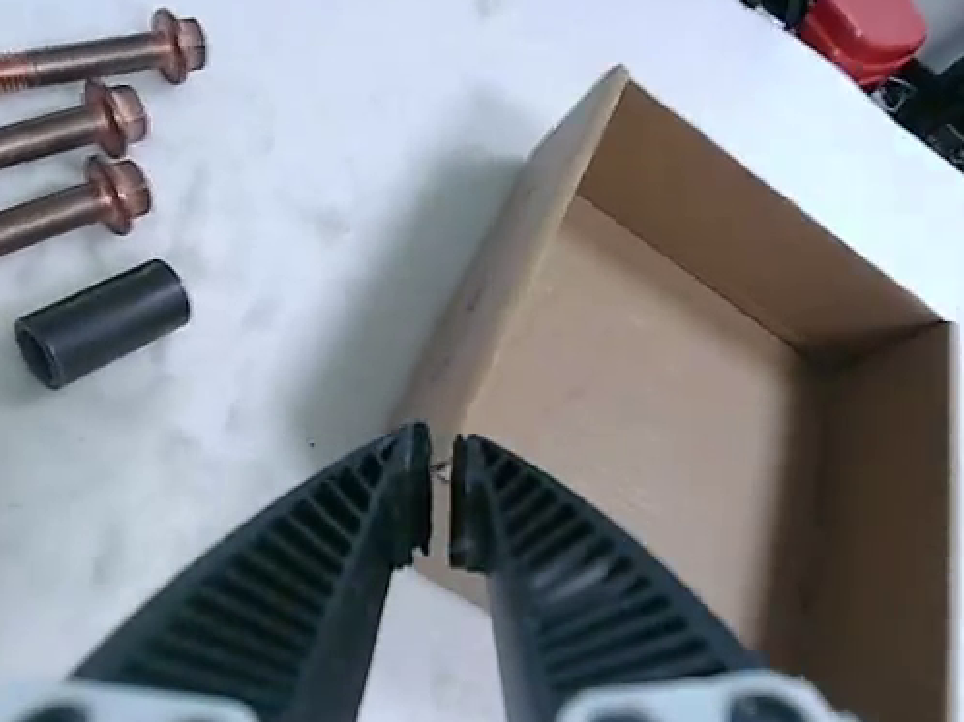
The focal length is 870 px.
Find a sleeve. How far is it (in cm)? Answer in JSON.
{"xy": [105, 322], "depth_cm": 22.2}
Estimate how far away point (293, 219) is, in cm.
28.5
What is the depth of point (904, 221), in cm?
51.4
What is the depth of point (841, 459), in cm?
37.0
